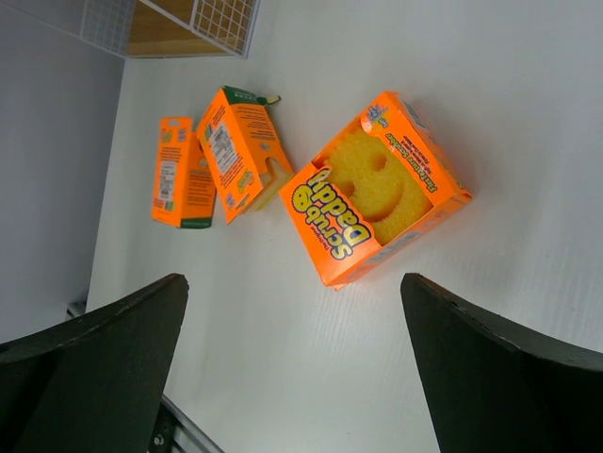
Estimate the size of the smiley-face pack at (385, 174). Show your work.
Real size ≈ 13.5 cm
Edges: (299, 233), (434, 142)
Size in the image = √((434 − 299)² + (233 − 142)²) = 163 px
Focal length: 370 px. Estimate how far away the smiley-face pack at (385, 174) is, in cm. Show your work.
Depth = focal length × real size / size in the image = 370 × 13.5 / 163 = 30.6 cm
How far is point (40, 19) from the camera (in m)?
0.600
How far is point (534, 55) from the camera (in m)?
0.261
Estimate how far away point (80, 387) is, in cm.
7.8
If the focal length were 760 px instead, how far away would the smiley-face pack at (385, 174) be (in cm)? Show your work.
Depth = focal length × real size / size in the image = 760 × 13.5 / 163 = 62.9 cm
